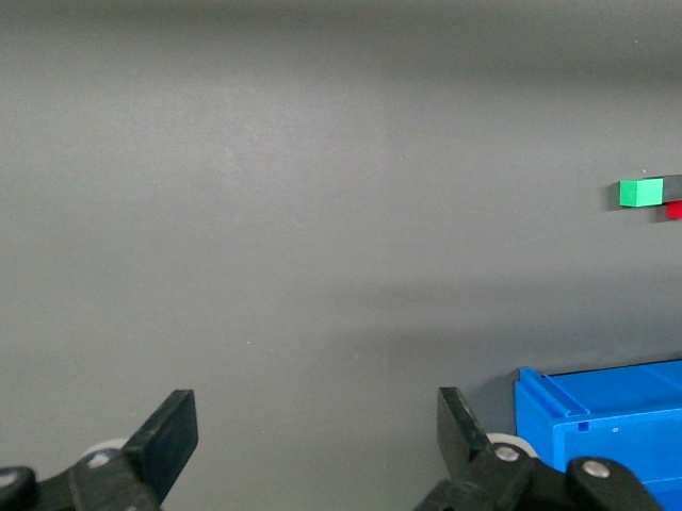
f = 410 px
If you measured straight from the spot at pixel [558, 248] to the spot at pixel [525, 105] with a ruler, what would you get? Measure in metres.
0.207

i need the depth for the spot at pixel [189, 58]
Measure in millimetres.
538

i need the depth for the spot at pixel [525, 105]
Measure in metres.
0.562

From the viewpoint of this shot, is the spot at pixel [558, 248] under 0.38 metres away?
No.

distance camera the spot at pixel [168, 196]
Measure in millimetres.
566

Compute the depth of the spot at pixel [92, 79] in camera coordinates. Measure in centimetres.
53.9

